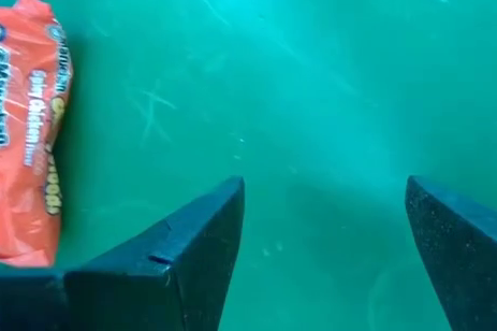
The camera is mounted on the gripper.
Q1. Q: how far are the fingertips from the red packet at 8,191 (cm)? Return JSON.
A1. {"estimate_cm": 14.7}

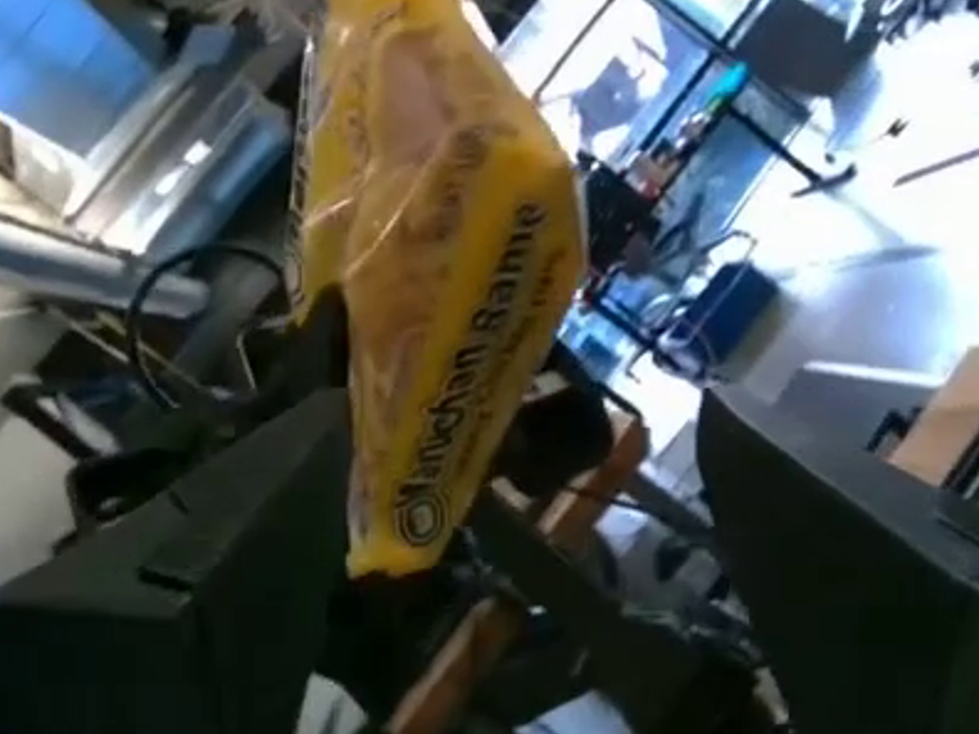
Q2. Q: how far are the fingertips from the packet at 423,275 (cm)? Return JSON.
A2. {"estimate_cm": 5.8}

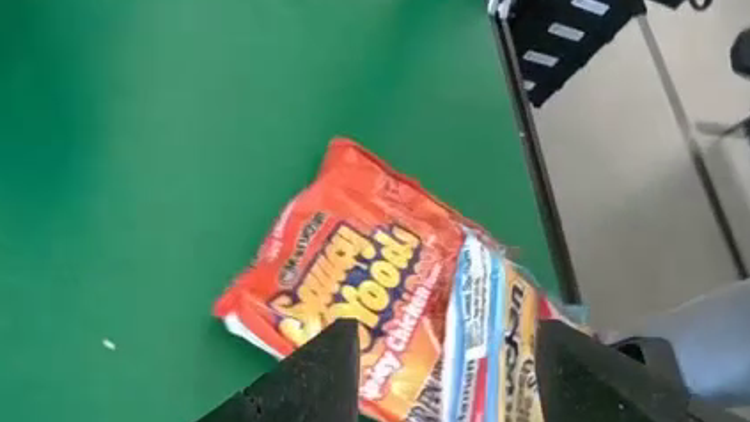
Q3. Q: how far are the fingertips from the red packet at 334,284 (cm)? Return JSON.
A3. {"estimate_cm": 15.4}

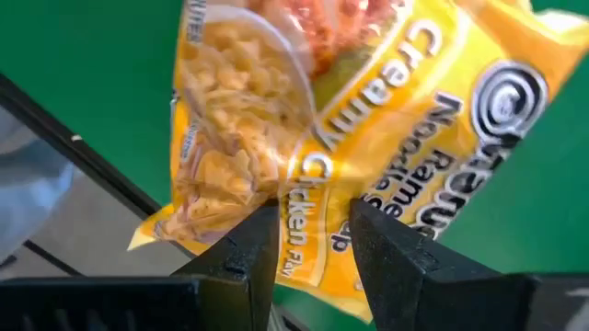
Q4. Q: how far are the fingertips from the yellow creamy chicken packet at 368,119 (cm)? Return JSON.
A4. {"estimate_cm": 4.3}

